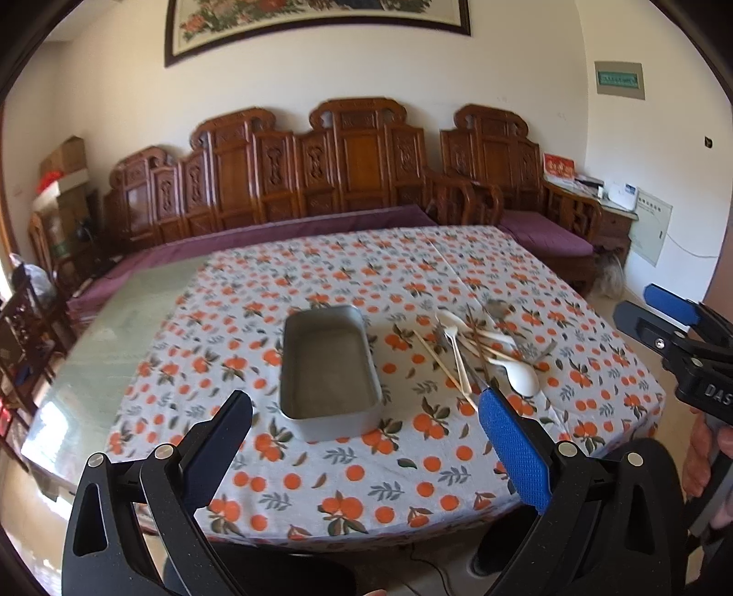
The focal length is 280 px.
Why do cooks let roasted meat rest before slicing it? Resting helps the meat hold on to more of its juices when it is cut.
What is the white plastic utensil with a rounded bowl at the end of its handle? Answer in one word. Spoon
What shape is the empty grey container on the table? Rectangular with rounded corners
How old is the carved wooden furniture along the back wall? The photo can't tell me how old that furniture is.
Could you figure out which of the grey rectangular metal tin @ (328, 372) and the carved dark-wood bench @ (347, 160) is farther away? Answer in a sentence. Between the grey rectangular metal tin @ (328, 372) and the carved dark-wood bench @ (347, 160), the greater distance from the camera belongs to the carved dark-wood bench.
